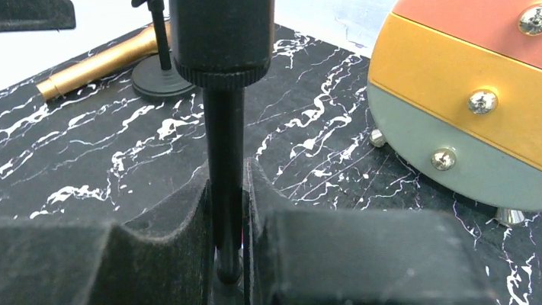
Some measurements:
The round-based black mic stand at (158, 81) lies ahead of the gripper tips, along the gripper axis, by 11.2 inches.
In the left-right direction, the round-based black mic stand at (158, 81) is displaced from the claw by 4.8 inches left.
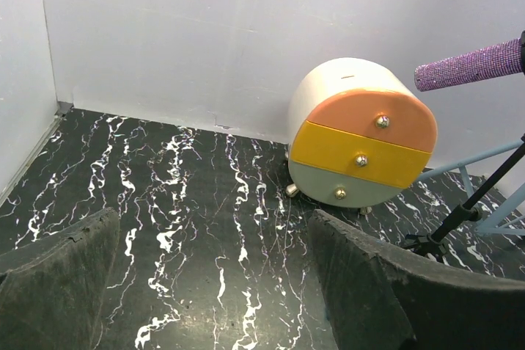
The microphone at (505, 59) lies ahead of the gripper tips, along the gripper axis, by 10.0 inches.
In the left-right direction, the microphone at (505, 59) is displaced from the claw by 13.2 inches right.
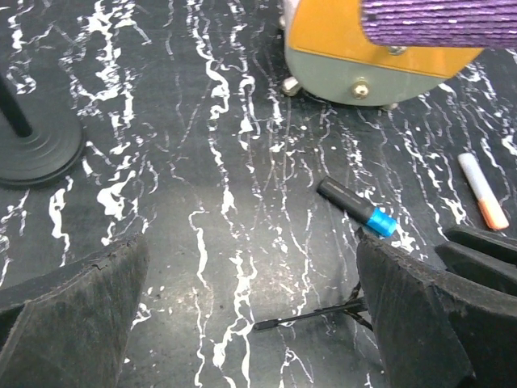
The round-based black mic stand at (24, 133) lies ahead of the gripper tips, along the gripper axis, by 7.5 inches.
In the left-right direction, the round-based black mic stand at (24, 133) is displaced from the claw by 9.2 inches left.
